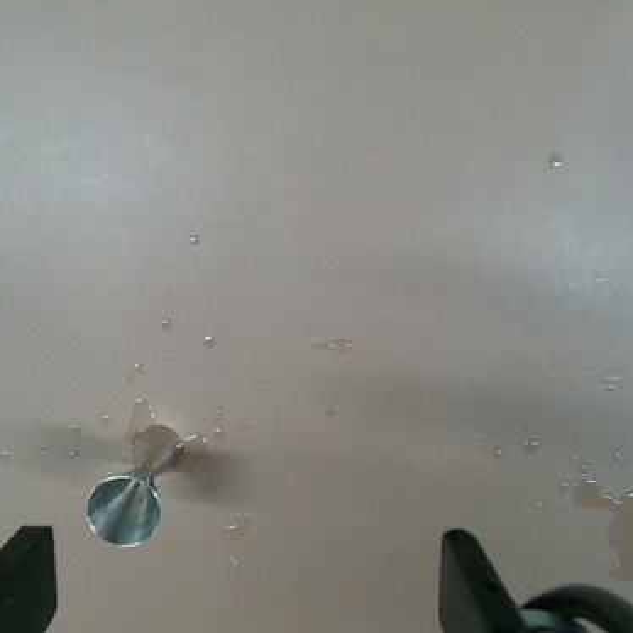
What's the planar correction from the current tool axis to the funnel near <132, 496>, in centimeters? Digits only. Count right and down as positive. (-9.2, 7.7)
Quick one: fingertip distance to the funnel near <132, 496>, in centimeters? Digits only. 28.2
